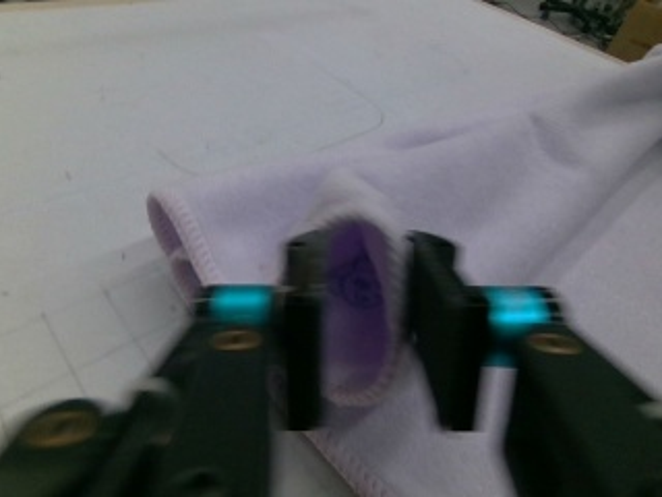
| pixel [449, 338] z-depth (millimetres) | 79 |
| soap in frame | false |
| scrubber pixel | not in the image |
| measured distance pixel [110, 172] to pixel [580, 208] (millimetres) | 232 |
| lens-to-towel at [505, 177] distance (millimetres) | 215 |
